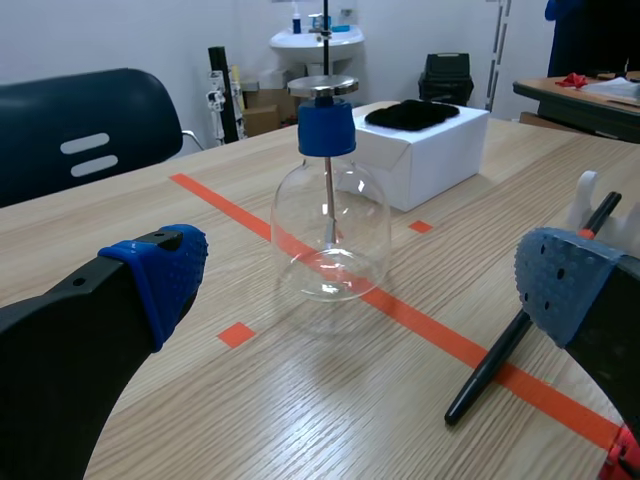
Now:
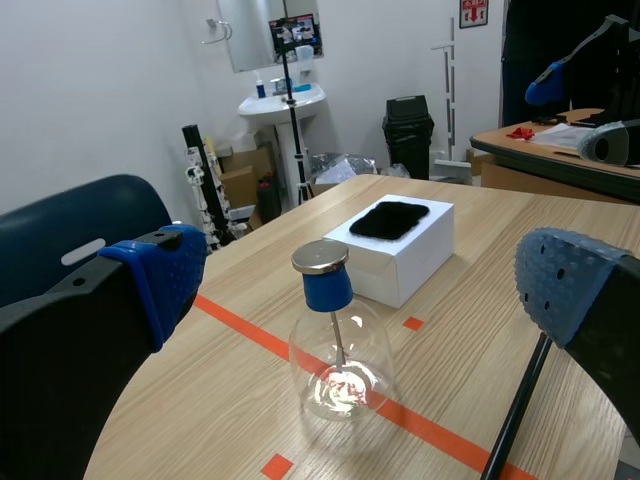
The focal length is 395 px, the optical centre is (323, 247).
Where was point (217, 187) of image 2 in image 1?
[237, 119]
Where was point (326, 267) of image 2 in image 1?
[327, 89]
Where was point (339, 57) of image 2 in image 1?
out of view
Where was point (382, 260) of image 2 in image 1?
[397, 150]
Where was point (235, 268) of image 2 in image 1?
[235, 161]
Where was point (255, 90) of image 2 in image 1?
[291, 24]
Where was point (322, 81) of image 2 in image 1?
[363, 24]
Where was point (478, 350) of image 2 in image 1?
[491, 258]
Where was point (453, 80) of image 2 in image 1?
[503, 39]
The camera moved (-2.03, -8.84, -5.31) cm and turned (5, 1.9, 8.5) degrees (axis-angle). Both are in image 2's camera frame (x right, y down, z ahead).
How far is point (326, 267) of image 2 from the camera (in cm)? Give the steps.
Same point in image 1: (327, 89)
Lens distortion: small
With the camera's turn undone = (327, 89) rotated by (-5, -1.9, -8.5) degrees = (294, 130)
Disparity in y = 130 − 267 = -137 px
Pixels from centre = 130 − 247 = -117 px
Depth = (focal length × move down − pixels from centre × move ahead) / disparity = (395 × (-8.84) − (-117) × (-5.31)) / (-137) = (-3491.8 − 621.27) / (-137) = -4113.07 / (-137) = 30.0 cm
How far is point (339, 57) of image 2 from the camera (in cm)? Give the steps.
Same point in image 1: out of view, so can't triangulate
Estimated depth ≈ 252.1 cm
